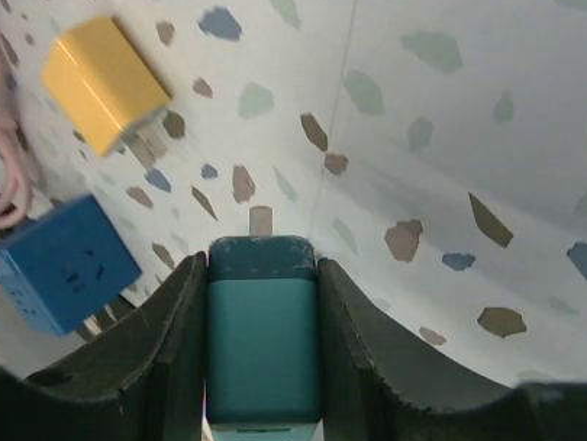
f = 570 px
Between the spot at (x=381, y=283) and the plug seen at (x=261, y=338), the one closer to the camera is the plug seen at (x=261, y=338).
Measured from the camera, the closer of the spot at (x=352, y=80) and the spot at (x=47, y=287) is the spot at (x=352, y=80).
The spot at (x=84, y=83) sits deeper in the scene than the spot at (x=521, y=18), by 8.2 cm.
